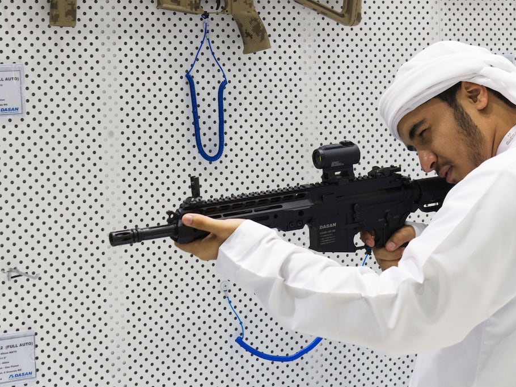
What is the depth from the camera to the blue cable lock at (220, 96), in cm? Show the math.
Edges: (202, 15), (222, 154)
Actual span across the line of sight ≈ 37.0 cm
Span in the image = √((222 - 202)² + (154 - 15)²) = 140 px
Focal length ≈ 720 px
Distance from the camera = focal length × actual span / span in the image = 720 × 37.0 / 140 = 190.3 cm
